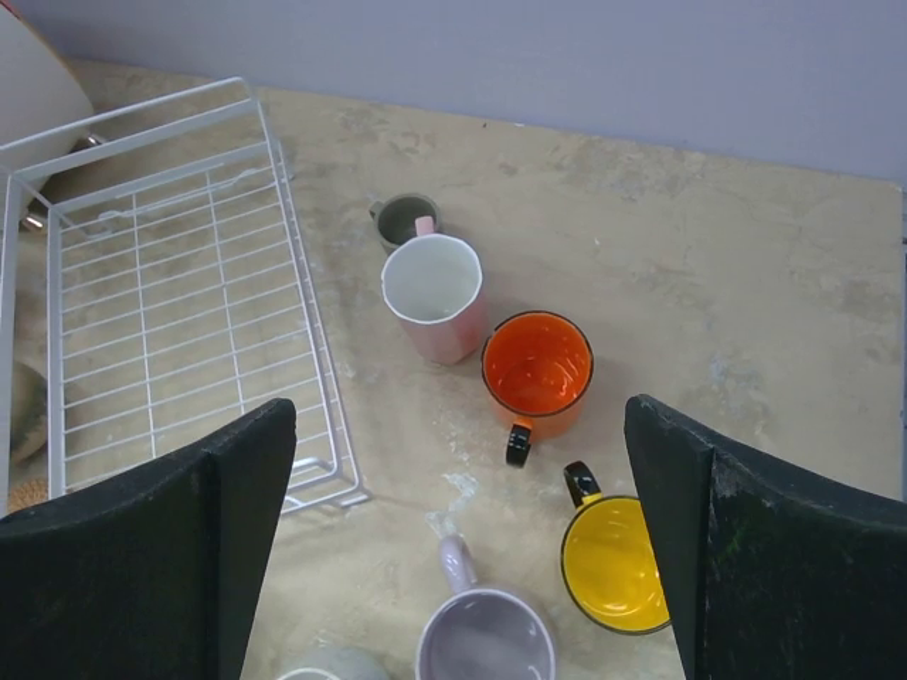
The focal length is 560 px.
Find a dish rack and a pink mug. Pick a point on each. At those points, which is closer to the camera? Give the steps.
Dish rack: at (184, 318), depth ≈ 58.7 cm
Pink mug: at (432, 275), depth ≈ 48.6 cm
Depths: 48.6 < 58.7
Answer: pink mug
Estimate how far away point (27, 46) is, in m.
0.552
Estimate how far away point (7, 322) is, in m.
0.484
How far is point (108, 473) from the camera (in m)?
0.519
